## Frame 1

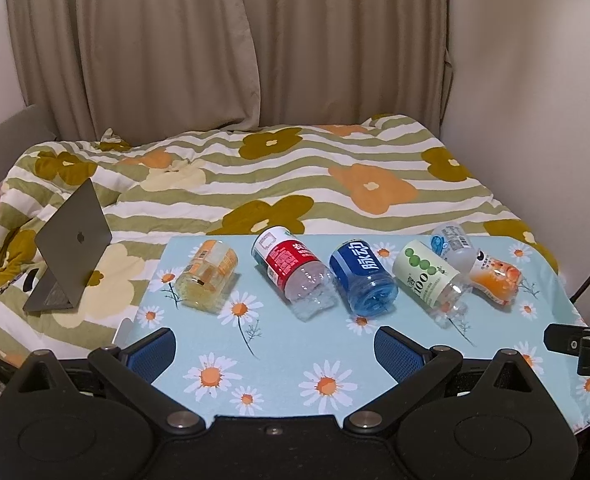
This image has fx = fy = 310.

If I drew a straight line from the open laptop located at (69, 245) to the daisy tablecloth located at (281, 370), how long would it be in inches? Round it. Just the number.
23
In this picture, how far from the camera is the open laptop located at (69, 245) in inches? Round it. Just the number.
23
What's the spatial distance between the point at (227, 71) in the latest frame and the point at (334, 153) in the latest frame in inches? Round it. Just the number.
25
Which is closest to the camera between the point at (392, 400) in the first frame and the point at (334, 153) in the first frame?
point at (392, 400) in the first frame
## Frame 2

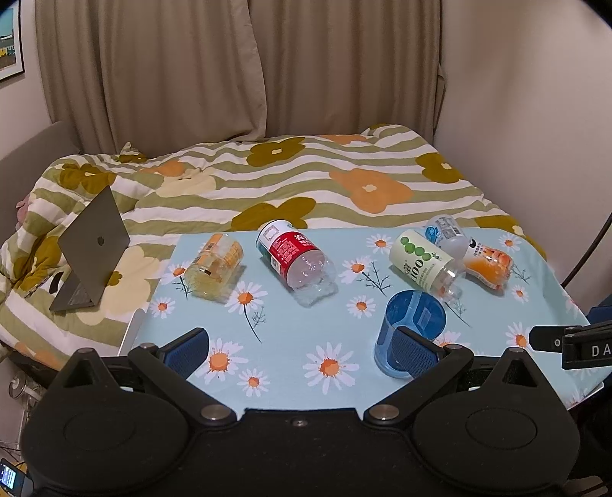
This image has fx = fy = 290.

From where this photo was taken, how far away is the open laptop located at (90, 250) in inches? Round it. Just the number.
23
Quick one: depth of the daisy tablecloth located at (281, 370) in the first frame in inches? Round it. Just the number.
13
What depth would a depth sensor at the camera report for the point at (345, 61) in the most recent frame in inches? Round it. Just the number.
46
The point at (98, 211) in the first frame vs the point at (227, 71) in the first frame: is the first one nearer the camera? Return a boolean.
true
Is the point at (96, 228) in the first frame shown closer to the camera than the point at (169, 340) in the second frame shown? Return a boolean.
false
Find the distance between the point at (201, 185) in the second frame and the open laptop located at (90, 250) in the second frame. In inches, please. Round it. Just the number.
20
